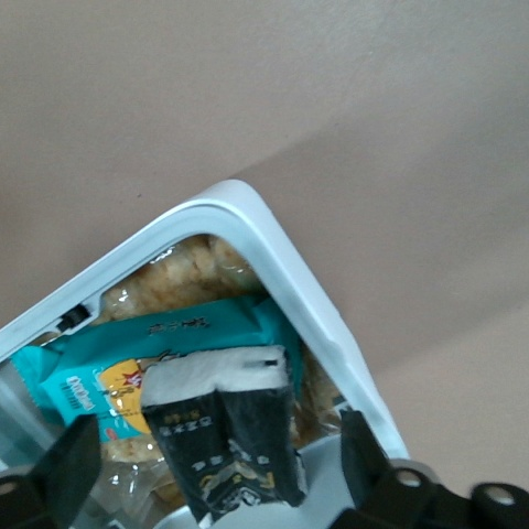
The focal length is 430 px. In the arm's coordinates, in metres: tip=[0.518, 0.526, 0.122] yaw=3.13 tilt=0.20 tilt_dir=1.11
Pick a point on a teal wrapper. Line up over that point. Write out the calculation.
Teal wrapper: pixel (60, 371)
Going straight down, the gripper lands at: (221, 421)
Offset right in the picture ≈ -0.064 m
Offset up in the picture ≈ 0.016 m
Picture right, in the arm's axes = (cos(yaw), sin(yaw)) = (cos(3.13), sin(3.13)) = (-1.000, 0.012)
Picture up, in the arm's axes = (-sin(yaw), cos(yaw)) = (-0.012, -1.000)
Move = offset right · picture right + offset up · picture up = -0.064 · (-1.000, 0.012) + 0.016 · (-0.012, -1.000) = (0.064, -0.017) m
Goal = tip + move = (0.518, 0.526) + (0.064, -0.017) = (0.582, 0.509) m
Length of the move = √(0.064² + (-0.017)²) = 0.066 m
Lined up already (within 0.02 m)? 0.066 ≥ 0.02, so no
